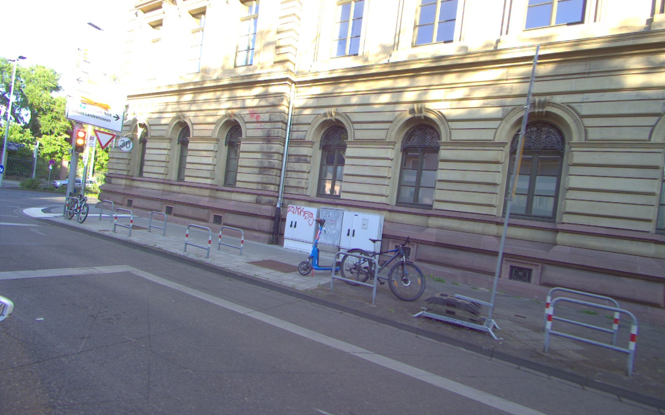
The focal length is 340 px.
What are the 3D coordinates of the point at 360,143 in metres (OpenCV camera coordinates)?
(0.82, -2.20, 10.67)

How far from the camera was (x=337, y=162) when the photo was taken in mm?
11809

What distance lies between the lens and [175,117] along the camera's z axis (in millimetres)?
15075

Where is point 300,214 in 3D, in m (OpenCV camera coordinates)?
(-1.06, -0.06, 10.95)

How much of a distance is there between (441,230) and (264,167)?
6.46m

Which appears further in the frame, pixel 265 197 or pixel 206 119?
pixel 206 119

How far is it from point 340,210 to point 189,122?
846 cm

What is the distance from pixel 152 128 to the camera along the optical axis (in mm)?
15880

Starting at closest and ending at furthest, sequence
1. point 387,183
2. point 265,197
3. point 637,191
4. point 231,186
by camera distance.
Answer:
point 637,191, point 387,183, point 265,197, point 231,186

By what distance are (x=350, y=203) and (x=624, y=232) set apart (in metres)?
6.64

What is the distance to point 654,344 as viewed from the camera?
18.1 feet

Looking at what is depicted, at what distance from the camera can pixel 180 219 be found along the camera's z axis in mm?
14278

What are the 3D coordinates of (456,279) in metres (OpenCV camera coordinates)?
(3.14, 1.56, 8.79)

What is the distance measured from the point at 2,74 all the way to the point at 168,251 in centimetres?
7829

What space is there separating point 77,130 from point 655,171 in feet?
275

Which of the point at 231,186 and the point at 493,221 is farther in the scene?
the point at 231,186

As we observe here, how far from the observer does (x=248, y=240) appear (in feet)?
39.7

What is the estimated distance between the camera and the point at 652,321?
6825mm

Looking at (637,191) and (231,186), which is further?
(231,186)

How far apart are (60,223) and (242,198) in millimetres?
5806

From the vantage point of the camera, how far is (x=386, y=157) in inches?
401

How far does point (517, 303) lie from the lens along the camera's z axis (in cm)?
729

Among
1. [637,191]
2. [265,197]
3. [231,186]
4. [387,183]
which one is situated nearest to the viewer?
[637,191]
